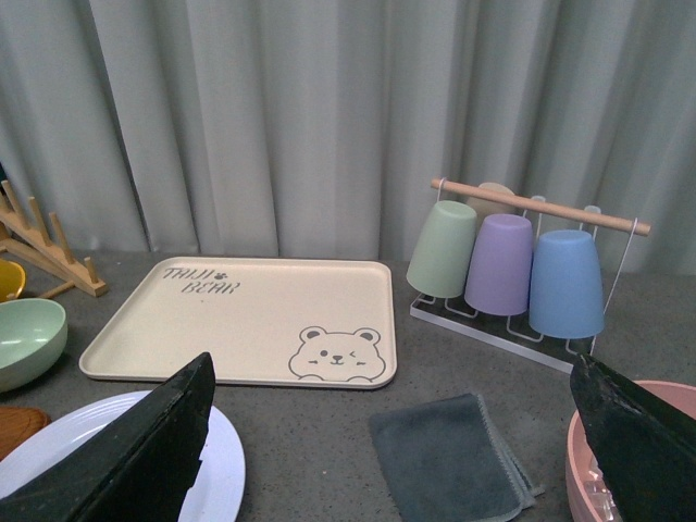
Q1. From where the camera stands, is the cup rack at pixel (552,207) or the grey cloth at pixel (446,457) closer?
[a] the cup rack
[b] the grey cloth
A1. [b] the grey cloth

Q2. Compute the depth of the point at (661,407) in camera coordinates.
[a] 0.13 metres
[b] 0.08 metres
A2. [b] 0.08 metres

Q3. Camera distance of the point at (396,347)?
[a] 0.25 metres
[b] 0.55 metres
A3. [b] 0.55 metres

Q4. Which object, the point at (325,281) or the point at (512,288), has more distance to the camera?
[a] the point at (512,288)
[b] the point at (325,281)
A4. [b] the point at (325,281)

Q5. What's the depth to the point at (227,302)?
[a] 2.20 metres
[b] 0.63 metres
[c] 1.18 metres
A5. [b] 0.63 metres

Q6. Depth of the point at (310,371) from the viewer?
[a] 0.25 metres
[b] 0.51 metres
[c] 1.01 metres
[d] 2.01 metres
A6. [b] 0.51 metres

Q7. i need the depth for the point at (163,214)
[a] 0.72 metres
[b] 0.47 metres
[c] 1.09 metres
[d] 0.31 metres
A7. [a] 0.72 metres

